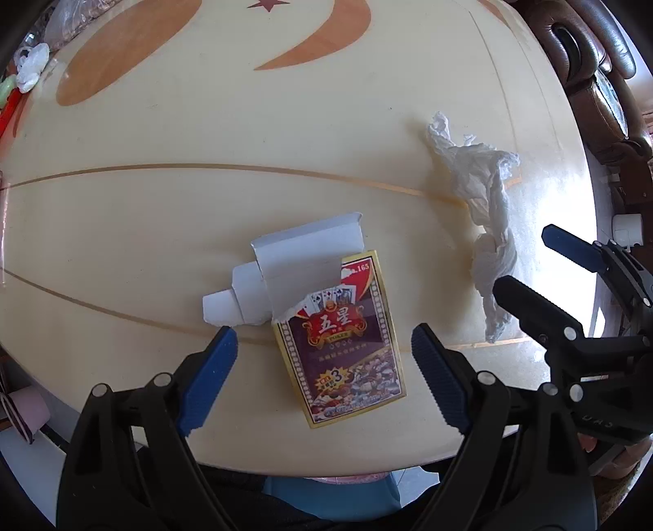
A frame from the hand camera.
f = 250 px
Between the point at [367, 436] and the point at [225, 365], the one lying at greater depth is the point at [367, 436].
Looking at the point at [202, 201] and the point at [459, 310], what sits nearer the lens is the point at [202, 201].
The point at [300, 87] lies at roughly 5 in from the camera.
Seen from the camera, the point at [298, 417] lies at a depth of 6 in.
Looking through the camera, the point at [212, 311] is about 5 in away.
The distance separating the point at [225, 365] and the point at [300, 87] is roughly 7 in.
